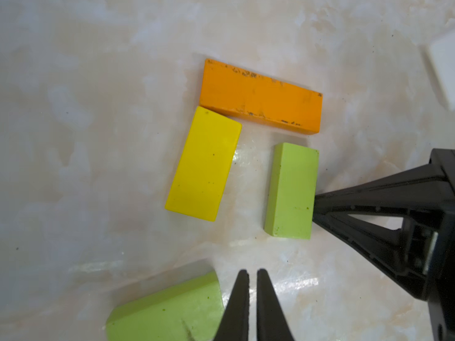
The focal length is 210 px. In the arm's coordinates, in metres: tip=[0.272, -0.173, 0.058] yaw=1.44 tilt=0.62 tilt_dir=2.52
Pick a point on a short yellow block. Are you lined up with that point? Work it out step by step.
Short yellow block: pixel (204, 165)
Spot straight below the gripper: (231, 248)
Gap right in the picture ~ -0.020 m
Gap up in the picture ~ 0.052 m
Picture right, in the arm's axes = (cos(yaw), sin(yaw)) = (cos(1.44), sin(1.44)) = (0.130, 0.991)
Picture up, in the arm's axes = (-sin(yaw), cos(yaw)) = (-0.991, 0.130)
Move = gap right * picture right + gap up * picture up = -0.020 * (0.130, 0.991) + 0.052 * (-0.991, 0.130) = (-0.054, -0.013) m
Target = tip + move = (0.272, -0.173) + (-0.054, -0.013) = (0.218, -0.186) m
Distance to move = sqrt((-0.054)**2 + (-0.013)**2) = 0.056 m
Lined up (within 0.02 m)? 0.056 >= 0.02, so no
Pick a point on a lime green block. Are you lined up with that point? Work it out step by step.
Lime green block: pixel (292, 191)
Spot straight below the gripper: (231, 248)
Gap right in the picture ~ 0.040 m
Gap up in the picture ~ 0.036 m
Picture right, in the arm's axes = (cos(yaw), sin(yaw)) = (cos(1.44), sin(1.44)) = (0.130, 0.991)
Picture up, in the arm's axes = (-sin(yaw), cos(yaw)) = (-0.991, 0.130)
Move = gap right * picture right + gap up * picture up = 0.040 * (0.130, 0.991) + 0.036 * (-0.991, 0.130) = (-0.030, 0.044) m
Target = tip + move = (0.272, -0.173) + (-0.030, 0.044) = (0.242, -0.129) m
Distance to move = sqrt((-0.030)**2 + 0.044**2) = 0.053 m
Lined up (within 0.02 m)? 0.053 >= 0.02, so no
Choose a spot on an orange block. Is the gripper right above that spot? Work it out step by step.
Orange block: pixel (261, 95)
Spot straight below the gripper: (231, 248)
Gap right in the picture ~ 0.017 m
Gap up in the picture ~ 0.096 m
Picture right, in the arm's axes = (cos(yaw), sin(yaw)) = (cos(1.44), sin(1.44)) = (0.130, 0.991)
Picture up, in the arm's axes = (-sin(yaw), cos(yaw)) = (-0.991, 0.130)
Move = gap right * picture right + gap up * picture up = 0.017 * (0.130, 0.991) + 0.096 * (-0.991, 0.130) = (-0.093, 0.029) m
Target = tip + move = (0.272, -0.173) + (-0.093, 0.029) = (0.179, -0.144) m
Distance to move = sqrt((-0.093)**2 + 0.029**2) = 0.097 m
Lined up (within 0.02 m)? 0.097 >= 0.02, so no
